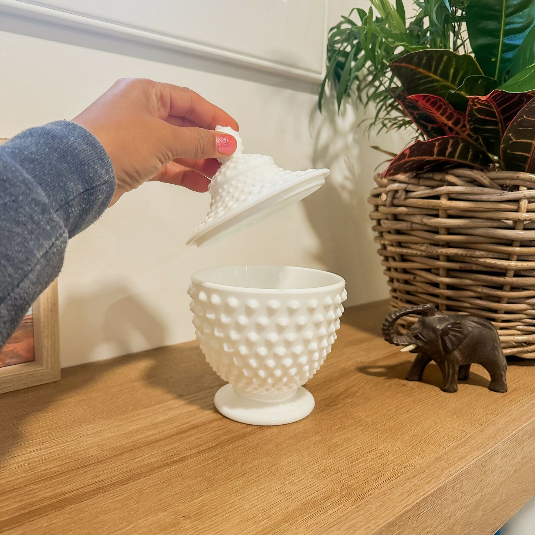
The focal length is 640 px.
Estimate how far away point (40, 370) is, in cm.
53.6
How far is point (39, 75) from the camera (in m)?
0.534
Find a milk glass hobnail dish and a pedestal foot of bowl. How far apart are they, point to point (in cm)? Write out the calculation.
Milk glass hobnail dish: pixel (266, 335), depth ≈ 45.2 cm
Pedestal foot of bowl: pixel (264, 407), depth ≈ 48.6 cm
Offset in the image plane ≈ 5.8 cm
Depth offset = 48.6 - 45.2 = 3.4 cm
Total distance = sqrt(offset in the image plane^2 + depth offset^2) = sqrt(5.8^2 + 3.4^2) = 6.7 cm
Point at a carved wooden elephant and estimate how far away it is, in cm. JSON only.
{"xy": [450, 345], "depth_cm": 52.9}
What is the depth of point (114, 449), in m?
0.444
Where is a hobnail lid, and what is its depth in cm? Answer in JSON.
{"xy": [250, 192], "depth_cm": 44.4}
